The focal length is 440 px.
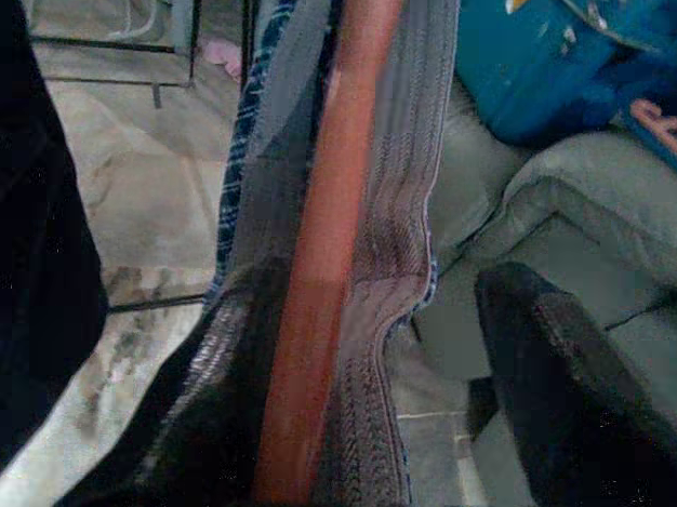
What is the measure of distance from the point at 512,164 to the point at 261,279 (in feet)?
1.948

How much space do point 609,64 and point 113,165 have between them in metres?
0.945

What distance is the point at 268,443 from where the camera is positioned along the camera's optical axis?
6.4 cm

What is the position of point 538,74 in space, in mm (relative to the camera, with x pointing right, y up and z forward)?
(248, 223, 542)

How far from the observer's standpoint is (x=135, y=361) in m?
0.773

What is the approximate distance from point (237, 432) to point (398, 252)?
0.094 metres

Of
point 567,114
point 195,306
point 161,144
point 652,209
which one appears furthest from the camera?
point 161,144

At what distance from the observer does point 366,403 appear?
8.7 cm

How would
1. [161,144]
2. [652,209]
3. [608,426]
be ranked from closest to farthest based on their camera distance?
[608,426] < [652,209] < [161,144]

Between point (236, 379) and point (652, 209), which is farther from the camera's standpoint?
point (652, 209)

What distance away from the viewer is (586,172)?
19.83 inches

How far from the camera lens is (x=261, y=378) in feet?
0.229

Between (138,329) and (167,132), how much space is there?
518mm

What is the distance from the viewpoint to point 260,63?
0.379 ft

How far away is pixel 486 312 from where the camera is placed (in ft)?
0.320

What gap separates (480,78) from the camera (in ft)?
2.041

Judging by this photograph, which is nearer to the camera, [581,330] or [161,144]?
[581,330]

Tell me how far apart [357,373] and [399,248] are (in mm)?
64

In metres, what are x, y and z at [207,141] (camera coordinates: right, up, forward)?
(-0.330, 0.282, 1.101)

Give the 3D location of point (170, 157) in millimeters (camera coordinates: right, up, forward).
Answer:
(-399, 228, 1040)

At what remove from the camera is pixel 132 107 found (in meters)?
1.087

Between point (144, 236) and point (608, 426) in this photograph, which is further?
point (144, 236)

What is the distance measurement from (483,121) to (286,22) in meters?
0.584
